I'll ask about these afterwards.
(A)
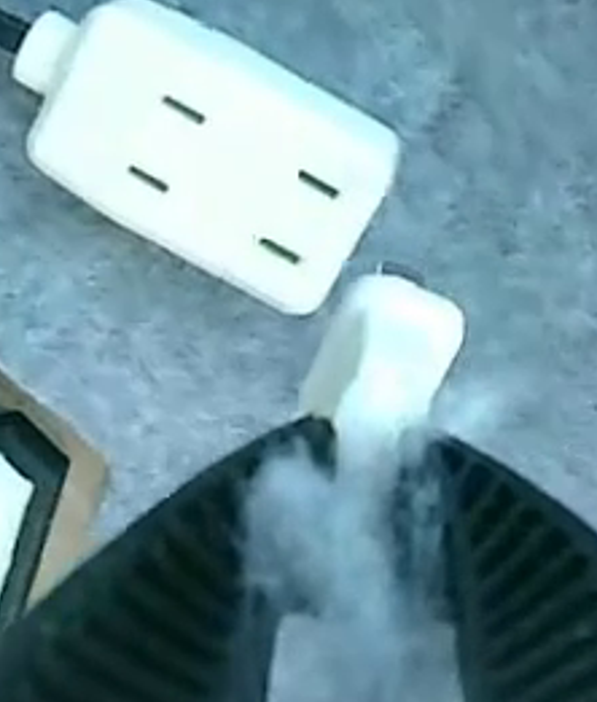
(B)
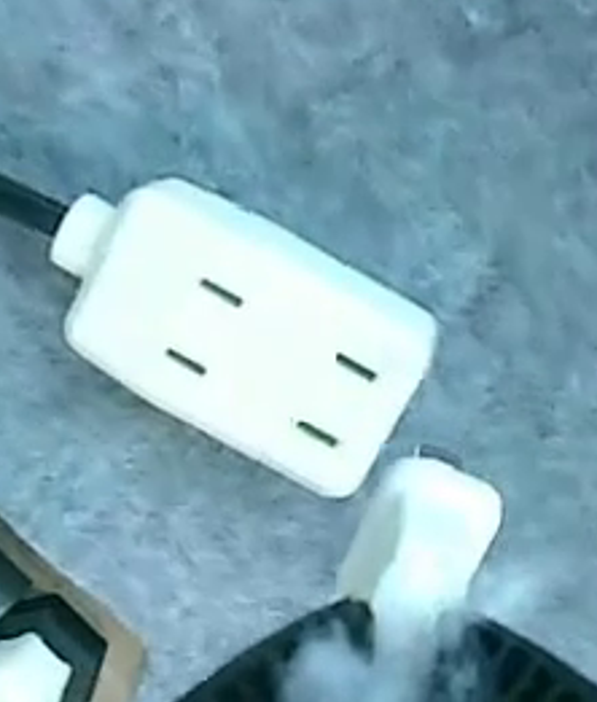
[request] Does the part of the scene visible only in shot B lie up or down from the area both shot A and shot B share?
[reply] up
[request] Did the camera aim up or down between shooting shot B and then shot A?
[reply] down
